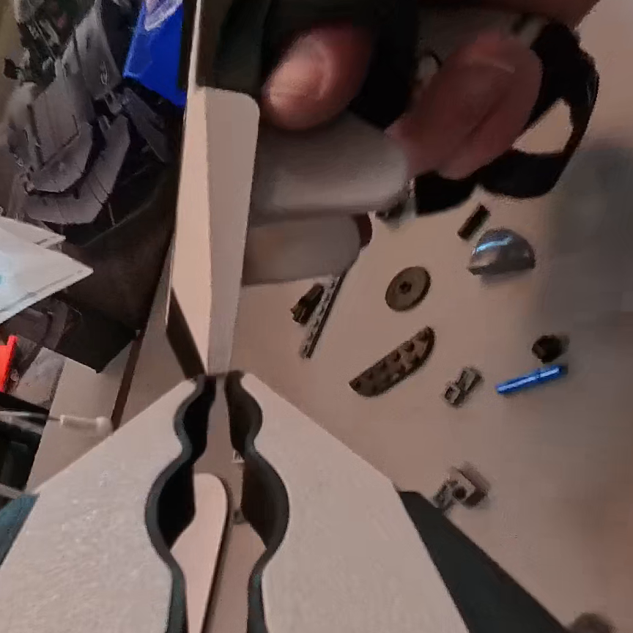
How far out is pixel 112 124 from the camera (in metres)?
0.55

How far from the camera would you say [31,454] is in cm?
126.1

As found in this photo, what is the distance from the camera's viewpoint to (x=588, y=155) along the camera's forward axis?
0.29 meters

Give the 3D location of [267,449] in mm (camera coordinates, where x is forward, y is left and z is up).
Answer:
(102, 9, -24)

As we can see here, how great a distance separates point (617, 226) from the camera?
10.22 inches

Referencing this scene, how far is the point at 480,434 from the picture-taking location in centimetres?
24.9

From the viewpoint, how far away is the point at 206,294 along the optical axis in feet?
0.46

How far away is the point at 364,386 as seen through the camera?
0.30 metres

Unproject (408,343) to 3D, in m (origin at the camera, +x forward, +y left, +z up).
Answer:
(0.293, -0.041, -0.017)

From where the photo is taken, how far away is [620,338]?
0.23 metres

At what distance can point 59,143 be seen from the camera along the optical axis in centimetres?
50.8
